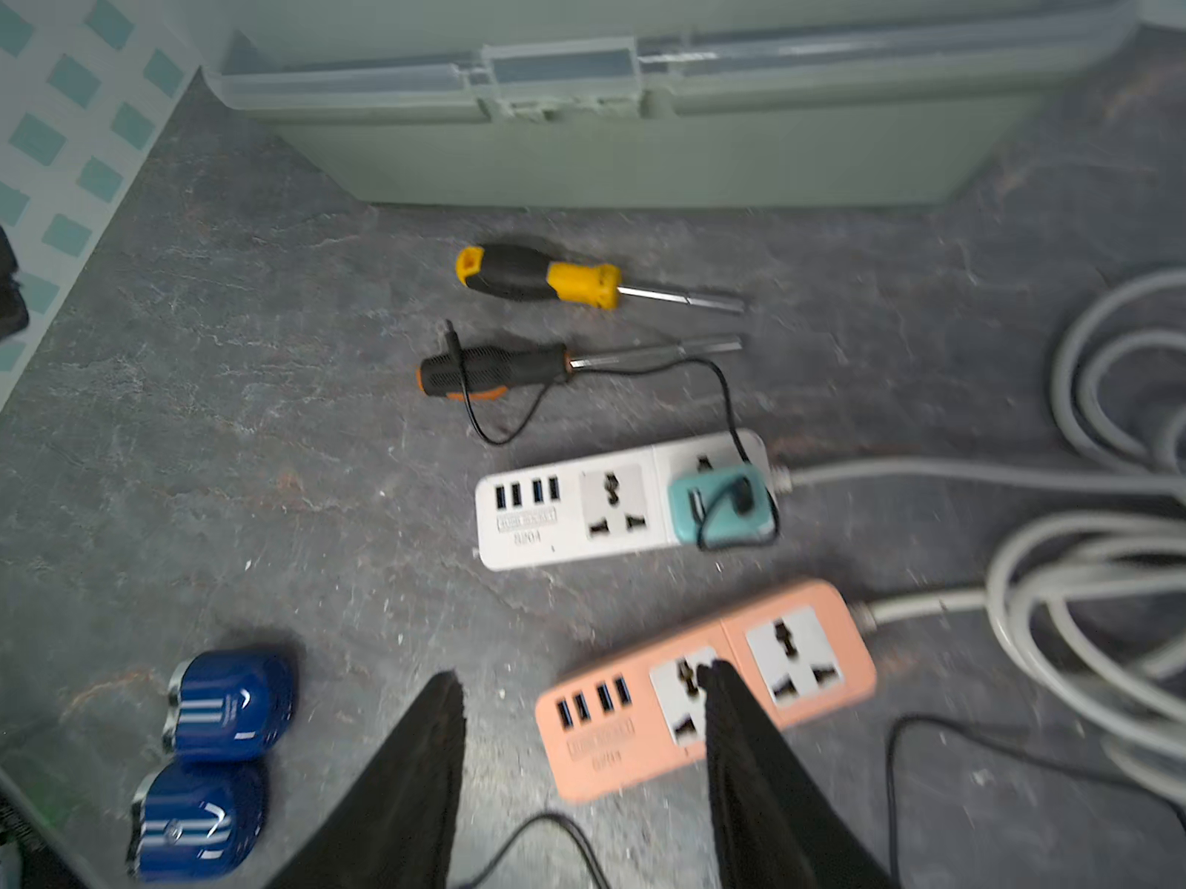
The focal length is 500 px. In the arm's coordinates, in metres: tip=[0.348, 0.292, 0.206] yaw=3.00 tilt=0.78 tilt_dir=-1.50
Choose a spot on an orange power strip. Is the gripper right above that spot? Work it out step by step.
Orange power strip: at (621, 717)
Where the gripper would land: (651, 635)
Gap right in the picture ≈ -0.014 m
Gap up in the picture ≈ -0.032 m
Picture right, in the arm's axes = (cos(yaw), sin(yaw)) = (cos(3.00), sin(3.00)) = (-0.990, 0.141)
Picture up, in the arm's axes = (-sin(yaw), cos(yaw)) = (-0.141, -0.990)
Move = gap right × picture right + gap up × picture up = -0.014 × (-0.990, 0.141) + (-0.032) × (-0.141, -0.990) = (0.018, 0.030) m
New position = tip + move = (0.348, 0.292) + (0.018, 0.030) = (0.366, 0.322) m
Length of the move = √(0.018² + 0.030²) = 0.035 m
Lined up (within 0.02 m)? 0.035 ≥ 0.02, so no
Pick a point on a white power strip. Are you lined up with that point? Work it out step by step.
White power strip: at (586, 507)
Where the gripper would land: (651, 635)
Gap right in the picture ≈ -0.029 m
Gap up in the picture ≈ 0.062 m
Picture right, in the arm's axes = (cos(yaw), sin(yaw)) = (cos(3.00), sin(3.00)) = (-0.990, 0.141)
Picture up, in the arm's axes = (-sin(yaw), cos(yaw)) = (-0.141, -0.990)
Move = gap right × picture right + gap up × picture up = -0.029 × (-0.990, 0.141) + 0.062 × (-0.141, -0.990) = (0.020, -0.065) m
New position = tip + move = (0.348, 0.292) + (0.020, -0.065) = (0.368, 0.227) m
Length of the move = √(0.020² + (-0.065)²) = 0.068 m
Lined up (within 0.02 m)? 0.068 ≥ 0.02, so no
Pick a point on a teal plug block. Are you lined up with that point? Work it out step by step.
Teal plug block: at (734, 526)
Where the gripper would land: (651, 635)
Gap right in the picture ≈ 0.042 m
Gap up in the picture ≈ 0.046 m
Picture right, in the arm's axes = (cos(yaw), sin(yaw)) = (cos(3.00), sin(3.00)) = (-0.990, 0.141)
Picture up, in the arm's axes = (-sin(yaw), cos(yaw)) = (-0.141, -0.990)
Move = gap right × picture right + gap up × picture up = 0.042 × (-0.990, 0.141) + 0.046 × (-0.141, -0.990) = (-0.048, -0.040) m
New position = tip + move = (0.348, 0.292) + (-0.048, -0.040) = (0.300, 0.252) m
Length of the move = √((-0.048)² + (-0.040)²) = 0.062 m
Lined up (within 0.02 m)? 0.062 ≥ 0.02, so no
